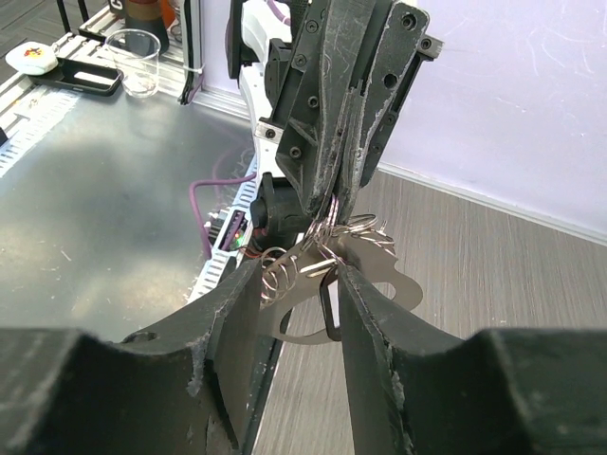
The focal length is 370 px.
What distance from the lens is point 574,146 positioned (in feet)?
2.18

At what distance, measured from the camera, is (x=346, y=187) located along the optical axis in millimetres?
158

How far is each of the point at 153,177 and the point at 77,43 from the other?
0.40 m

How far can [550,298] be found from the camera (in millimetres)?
634

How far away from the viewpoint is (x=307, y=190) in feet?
0.60

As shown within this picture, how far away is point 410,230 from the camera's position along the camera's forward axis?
65.5 centimetres

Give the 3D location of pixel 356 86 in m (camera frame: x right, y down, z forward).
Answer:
(0.025, -0.070, 0.184)

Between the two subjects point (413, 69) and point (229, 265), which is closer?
point (413, 69)

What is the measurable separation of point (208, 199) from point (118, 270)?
17.4 cm

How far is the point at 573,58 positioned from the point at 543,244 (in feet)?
1.08

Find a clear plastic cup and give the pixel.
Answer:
(133,61)

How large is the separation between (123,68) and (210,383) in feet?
2.57

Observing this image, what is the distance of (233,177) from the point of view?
0.64m

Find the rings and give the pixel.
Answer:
(284, 272)

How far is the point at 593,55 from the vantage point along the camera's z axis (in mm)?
545

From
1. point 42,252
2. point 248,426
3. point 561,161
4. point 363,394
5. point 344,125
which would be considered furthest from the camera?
point 561,161

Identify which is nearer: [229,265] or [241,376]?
[241,376]

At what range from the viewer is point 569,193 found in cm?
74.9

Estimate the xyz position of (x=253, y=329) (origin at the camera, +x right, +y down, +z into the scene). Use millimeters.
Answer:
(-18, 36, 129)
